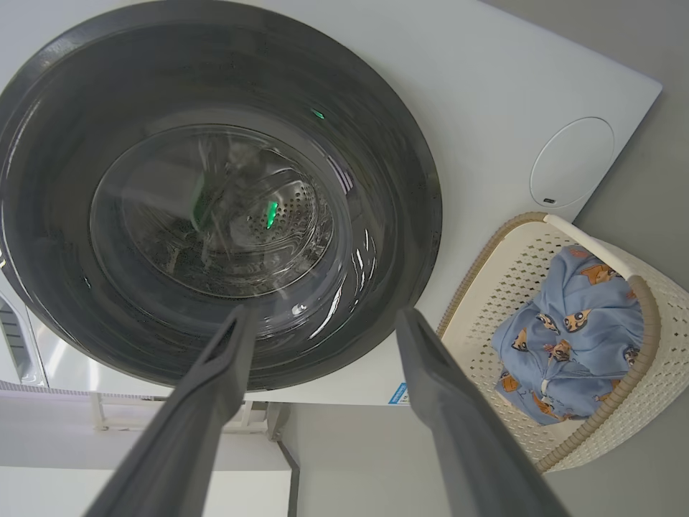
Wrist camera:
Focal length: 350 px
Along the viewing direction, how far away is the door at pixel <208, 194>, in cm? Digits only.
39.9
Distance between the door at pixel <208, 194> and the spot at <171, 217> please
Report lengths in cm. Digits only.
5.3
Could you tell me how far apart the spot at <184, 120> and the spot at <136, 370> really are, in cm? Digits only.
32.5
